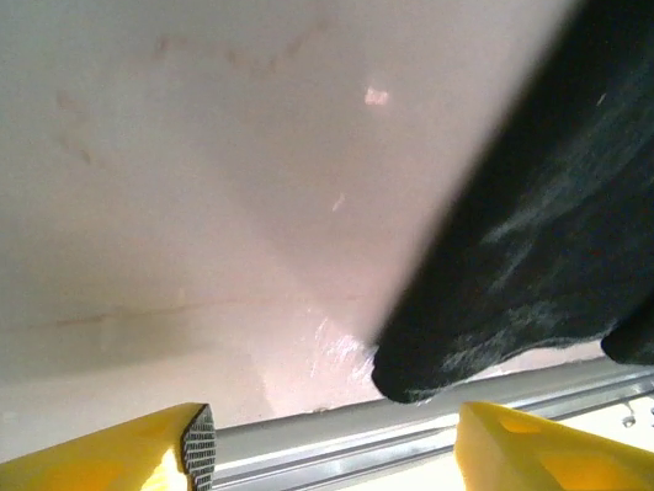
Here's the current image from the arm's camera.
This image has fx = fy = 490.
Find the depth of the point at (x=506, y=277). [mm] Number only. 117
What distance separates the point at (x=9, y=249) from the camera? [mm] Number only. 69
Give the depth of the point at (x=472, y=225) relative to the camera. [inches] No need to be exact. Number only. 4
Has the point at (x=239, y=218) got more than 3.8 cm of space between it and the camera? Yes
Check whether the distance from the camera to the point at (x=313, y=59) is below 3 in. Yes
